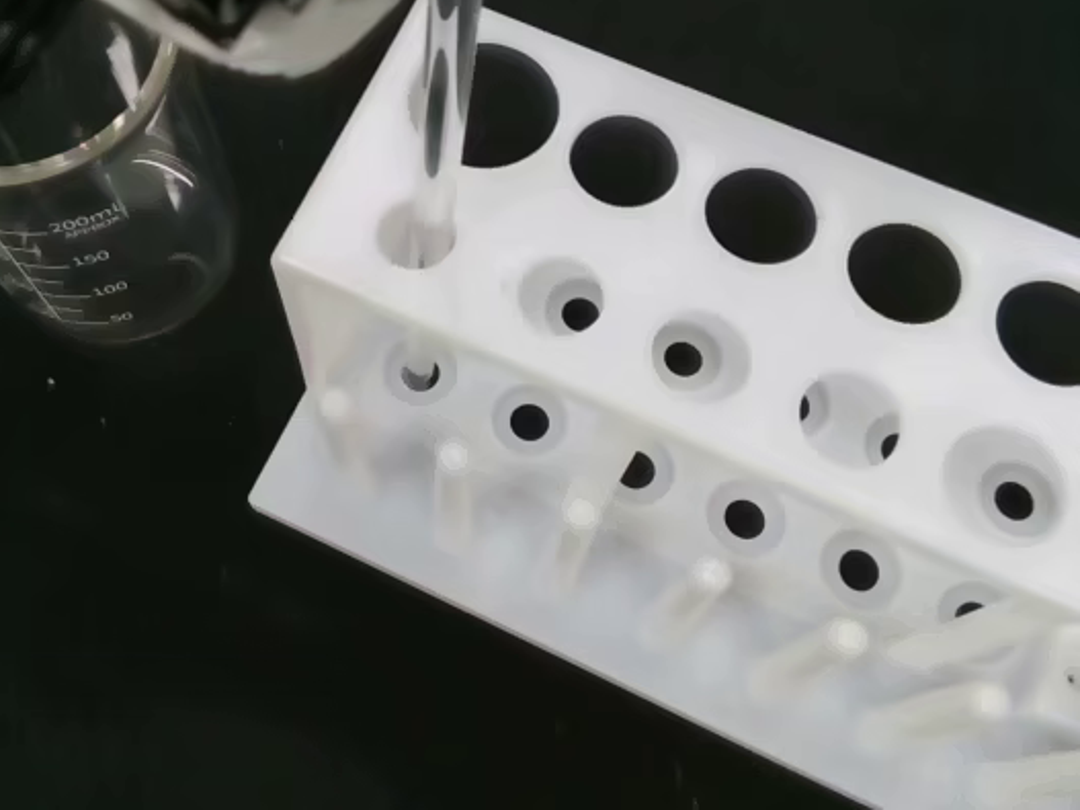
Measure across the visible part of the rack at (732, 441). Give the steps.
Actual size ≈ 13.2 cm
Edge pixels: (617, 684), (827, 139)
Size in the image = √((827 - 617)² + (684 - 139)²) = 584 px
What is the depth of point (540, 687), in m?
0.29
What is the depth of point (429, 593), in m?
0.30
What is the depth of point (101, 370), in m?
0.32
